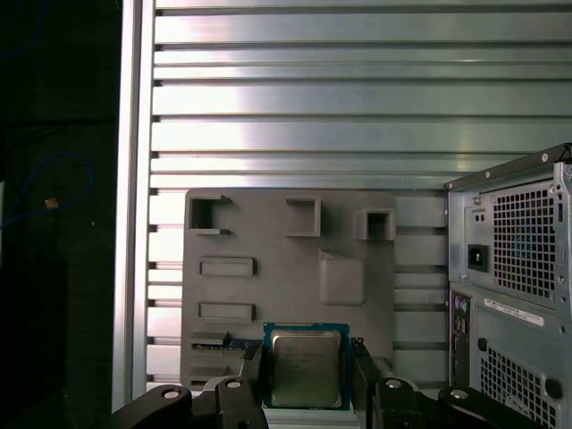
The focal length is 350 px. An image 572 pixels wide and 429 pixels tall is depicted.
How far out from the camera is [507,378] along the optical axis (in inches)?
10.07

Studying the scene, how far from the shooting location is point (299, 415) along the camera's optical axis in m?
0.367

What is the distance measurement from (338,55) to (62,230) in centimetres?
123.5

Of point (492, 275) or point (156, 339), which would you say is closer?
point (492, 275)

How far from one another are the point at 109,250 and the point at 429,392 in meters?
1.169

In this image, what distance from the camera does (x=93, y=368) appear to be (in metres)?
1.218

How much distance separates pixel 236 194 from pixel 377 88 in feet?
0.616

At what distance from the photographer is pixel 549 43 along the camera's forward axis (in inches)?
14.60

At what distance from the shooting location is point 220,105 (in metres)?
0.383

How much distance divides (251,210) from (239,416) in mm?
290

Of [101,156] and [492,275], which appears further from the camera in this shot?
[101,156]

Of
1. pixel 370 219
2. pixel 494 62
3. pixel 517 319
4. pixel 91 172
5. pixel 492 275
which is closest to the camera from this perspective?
pixel 517 319

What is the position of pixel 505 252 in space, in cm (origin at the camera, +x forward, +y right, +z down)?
(28.8, 18.0, 2.8)

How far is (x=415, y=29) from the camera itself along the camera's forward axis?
37.6 centimetres

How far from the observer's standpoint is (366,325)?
1.182 feet

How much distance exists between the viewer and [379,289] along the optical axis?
36.2cm

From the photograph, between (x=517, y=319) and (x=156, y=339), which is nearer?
(x=517, y=319)

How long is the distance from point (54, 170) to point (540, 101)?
55.77 inches

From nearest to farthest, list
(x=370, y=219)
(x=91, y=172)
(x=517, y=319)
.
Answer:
(x=517, y=319)
(x=370, y=219)
(x=91, y=172)

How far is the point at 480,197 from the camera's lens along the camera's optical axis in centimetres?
32.4

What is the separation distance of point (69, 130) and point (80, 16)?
1.400 ft

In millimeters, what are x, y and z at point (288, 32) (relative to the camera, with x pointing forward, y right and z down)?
(381, 2, -202)

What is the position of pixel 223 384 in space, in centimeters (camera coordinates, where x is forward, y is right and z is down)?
(10.4, -1.8, 4.9)
